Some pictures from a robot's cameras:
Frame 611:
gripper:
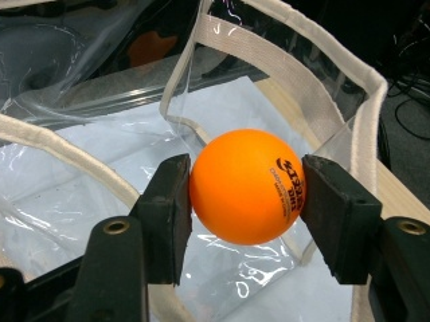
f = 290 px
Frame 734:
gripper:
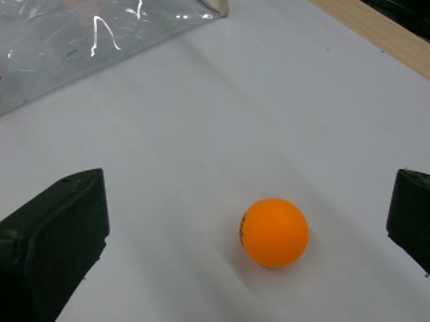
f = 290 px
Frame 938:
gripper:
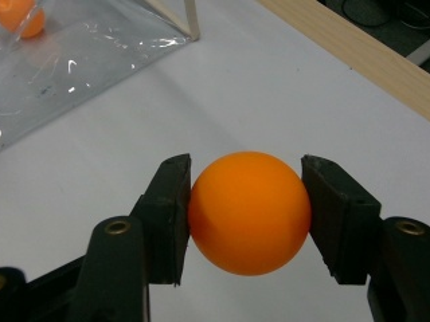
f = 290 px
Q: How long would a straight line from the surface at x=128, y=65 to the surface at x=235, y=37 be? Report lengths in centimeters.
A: 12.1 centimeters
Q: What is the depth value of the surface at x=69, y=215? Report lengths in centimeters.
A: 22.0 centimeters
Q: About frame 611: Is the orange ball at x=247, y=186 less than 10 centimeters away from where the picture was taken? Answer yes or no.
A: Yes
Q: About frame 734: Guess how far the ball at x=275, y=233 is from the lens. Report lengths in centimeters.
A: 15.5 centimeters
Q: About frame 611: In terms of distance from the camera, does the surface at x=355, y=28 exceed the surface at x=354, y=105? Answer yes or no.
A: Yes
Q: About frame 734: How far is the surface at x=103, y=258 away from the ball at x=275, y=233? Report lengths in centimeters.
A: 10.4 centimeters
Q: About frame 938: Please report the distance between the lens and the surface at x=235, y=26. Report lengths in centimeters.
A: 33.5 centimeters
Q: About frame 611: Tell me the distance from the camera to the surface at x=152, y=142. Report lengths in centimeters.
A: 35.7 centimeters
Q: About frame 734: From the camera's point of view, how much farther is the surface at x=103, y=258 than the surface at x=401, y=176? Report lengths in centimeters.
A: 9.6 centimeters
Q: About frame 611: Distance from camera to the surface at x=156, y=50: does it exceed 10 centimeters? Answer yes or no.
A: Yes
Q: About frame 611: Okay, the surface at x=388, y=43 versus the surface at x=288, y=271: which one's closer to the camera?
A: The surface at x=288, y=271
